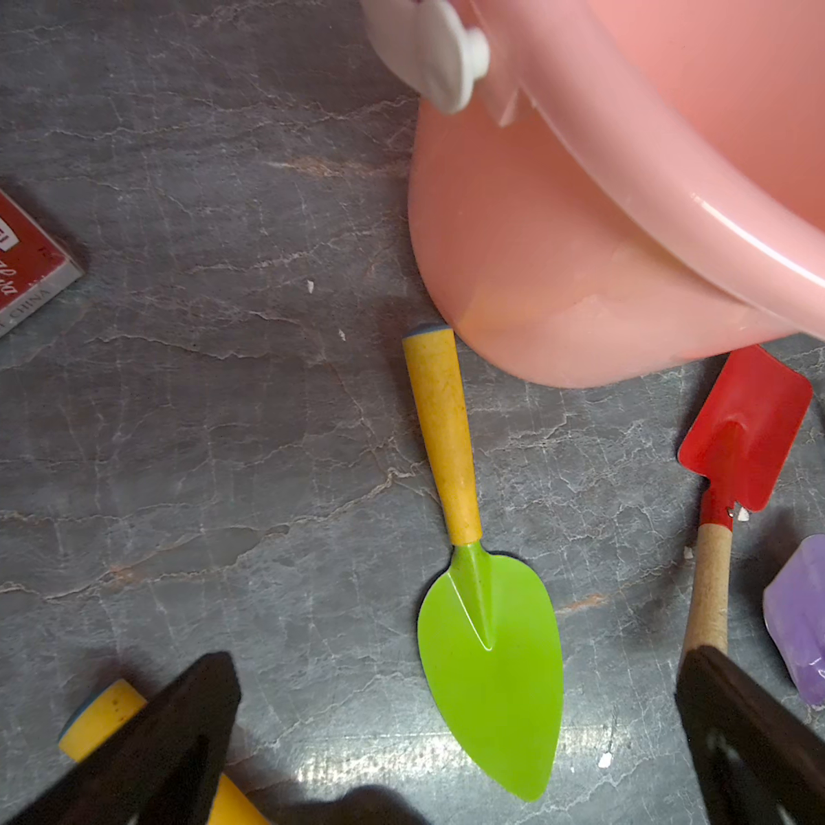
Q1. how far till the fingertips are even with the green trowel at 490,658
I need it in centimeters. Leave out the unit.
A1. 9.4

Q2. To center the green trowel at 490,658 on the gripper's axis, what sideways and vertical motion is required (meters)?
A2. right 0.016 and down 0.123

